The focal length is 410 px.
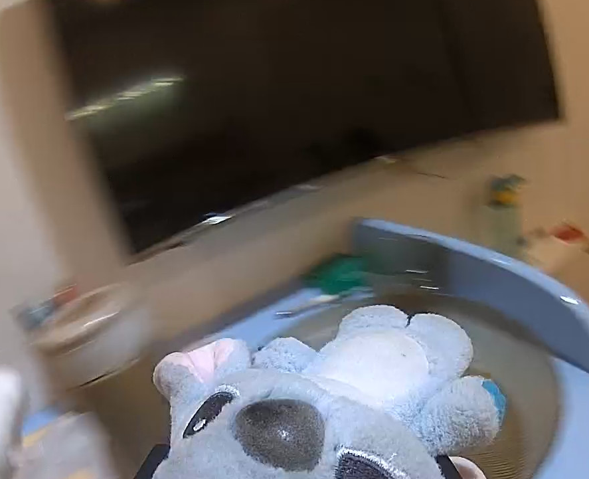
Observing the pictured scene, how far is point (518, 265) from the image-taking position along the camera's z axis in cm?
39.3

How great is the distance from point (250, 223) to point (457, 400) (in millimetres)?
528

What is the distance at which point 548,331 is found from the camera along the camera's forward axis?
361mm

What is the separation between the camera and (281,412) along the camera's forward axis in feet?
0.287

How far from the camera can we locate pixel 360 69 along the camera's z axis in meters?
0.582

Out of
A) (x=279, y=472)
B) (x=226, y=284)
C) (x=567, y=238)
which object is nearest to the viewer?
(x=279, y=472)

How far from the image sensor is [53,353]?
0.675 ft

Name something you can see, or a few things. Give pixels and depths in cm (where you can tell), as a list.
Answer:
- blue lid (508, 272): 39.5 cm
- grey-blue plush animal (303, 472): 7.6 cm
- round clear tub (528, 398)

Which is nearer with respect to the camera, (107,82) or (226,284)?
(107,82)

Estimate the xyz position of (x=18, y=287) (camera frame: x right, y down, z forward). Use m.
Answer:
(-0.393, 0.047, 0.490)

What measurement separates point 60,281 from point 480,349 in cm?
53.2

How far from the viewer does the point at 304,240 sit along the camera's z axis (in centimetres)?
66.8

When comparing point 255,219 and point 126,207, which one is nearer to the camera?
point 126,207

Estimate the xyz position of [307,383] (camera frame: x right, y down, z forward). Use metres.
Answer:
(0.003, 0.036, 0.098)

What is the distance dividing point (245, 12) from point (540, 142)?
2.785 ft

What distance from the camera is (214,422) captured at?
88 millimetres

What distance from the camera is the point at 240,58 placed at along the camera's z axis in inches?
20.13

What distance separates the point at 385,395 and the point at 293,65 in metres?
0.523
